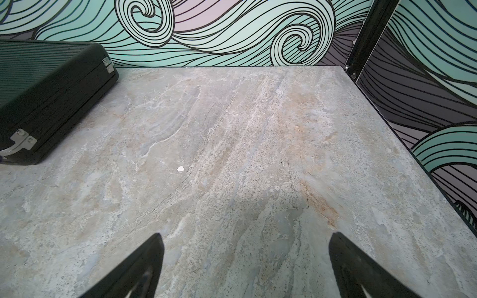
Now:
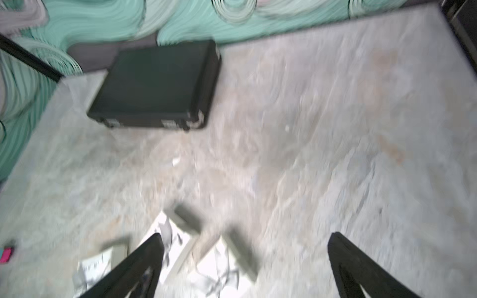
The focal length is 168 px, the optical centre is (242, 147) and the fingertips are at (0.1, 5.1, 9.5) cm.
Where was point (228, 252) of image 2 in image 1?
out of view
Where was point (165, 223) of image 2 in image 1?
out of view
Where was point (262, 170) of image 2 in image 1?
[111, 246]
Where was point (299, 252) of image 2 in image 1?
out of view
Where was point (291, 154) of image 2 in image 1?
[175, 212]
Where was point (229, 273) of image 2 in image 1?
out of view
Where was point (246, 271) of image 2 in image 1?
out of view
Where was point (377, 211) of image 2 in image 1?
out of view
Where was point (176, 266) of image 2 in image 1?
out of view
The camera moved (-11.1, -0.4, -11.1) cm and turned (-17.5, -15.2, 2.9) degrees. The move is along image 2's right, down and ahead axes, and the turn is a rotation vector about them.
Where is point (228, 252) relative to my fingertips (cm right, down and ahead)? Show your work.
Same point in image 1: out of view, so can't triangulate
Depth by eye ≈ 24.8 cm
Right of the camera ≈ -2.1 cm
Down from the camera ≈ 14.6 cm
Offset = (right, down, depth) − fingertips = (-2.1, 14.6, 24.8) − (0.1, 5.1, 9.5) = (-2.2, 9.5, 15.3) cm
Between the fingers? no
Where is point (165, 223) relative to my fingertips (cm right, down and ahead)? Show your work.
Same point in image 1: out of view, so can't triangulate
Depth by eye ≈ 28.2 cm
Right of the camera ≈ -13.0 cm
Down from the camera ≈ 12.0 cm
Offset = (right, down, depth) − fingertips = (-13.0, 12.0, 28.2) − (0.1, 5.1, 9.5) = (-13.1, 6.9, 18.7) cm
Between the fingers? no
